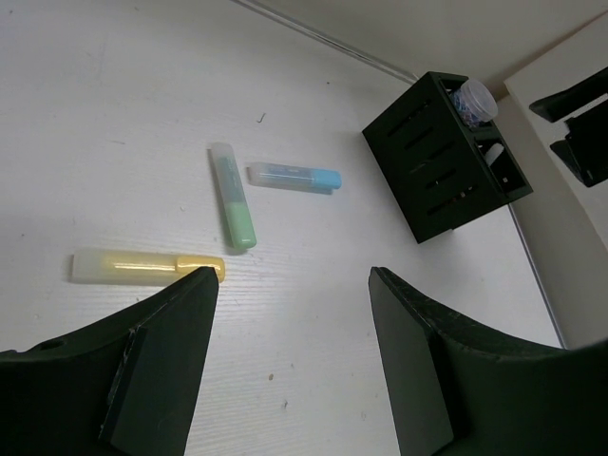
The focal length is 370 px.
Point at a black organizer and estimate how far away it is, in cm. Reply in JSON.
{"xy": [429, 156], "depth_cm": 48.2}
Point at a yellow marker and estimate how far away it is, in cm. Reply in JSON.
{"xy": [96, 265], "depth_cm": 28.0}
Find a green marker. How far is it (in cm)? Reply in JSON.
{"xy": [222, 154], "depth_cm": 38.5}
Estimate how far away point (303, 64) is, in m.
0.542
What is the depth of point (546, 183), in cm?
73.7
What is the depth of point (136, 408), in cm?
8.1
